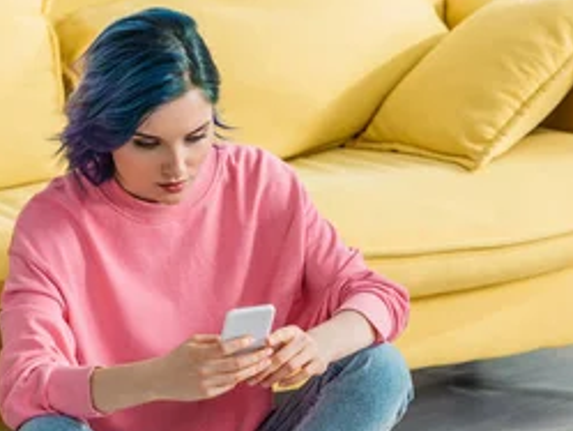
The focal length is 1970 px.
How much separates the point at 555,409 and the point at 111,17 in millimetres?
1039

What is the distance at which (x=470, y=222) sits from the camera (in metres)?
3.14

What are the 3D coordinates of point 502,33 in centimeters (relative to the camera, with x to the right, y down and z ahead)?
(38, -32, 345)

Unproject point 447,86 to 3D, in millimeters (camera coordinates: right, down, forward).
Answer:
(279, -223, 3419)

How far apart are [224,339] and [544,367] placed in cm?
142

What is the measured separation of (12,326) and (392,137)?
1.10 meters

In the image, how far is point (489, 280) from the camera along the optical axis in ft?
10.4

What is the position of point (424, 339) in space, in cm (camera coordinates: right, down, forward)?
(22, 20, 317)

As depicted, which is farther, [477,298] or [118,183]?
[477,298]

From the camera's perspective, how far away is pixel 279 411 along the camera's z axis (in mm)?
2711

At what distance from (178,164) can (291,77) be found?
92cm

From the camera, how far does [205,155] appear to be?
8.63ft

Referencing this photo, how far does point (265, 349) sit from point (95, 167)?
1.25ft

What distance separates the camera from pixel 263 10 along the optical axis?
3.51 metres

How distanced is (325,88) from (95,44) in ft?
3.06

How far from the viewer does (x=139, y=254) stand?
8.74 feet

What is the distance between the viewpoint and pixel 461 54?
346 centimetres

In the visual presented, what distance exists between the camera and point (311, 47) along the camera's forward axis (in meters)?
3.49

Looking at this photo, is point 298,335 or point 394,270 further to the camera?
point 394,270

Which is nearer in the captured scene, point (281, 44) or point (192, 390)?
point (192, 390)

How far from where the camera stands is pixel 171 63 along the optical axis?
2522 mm
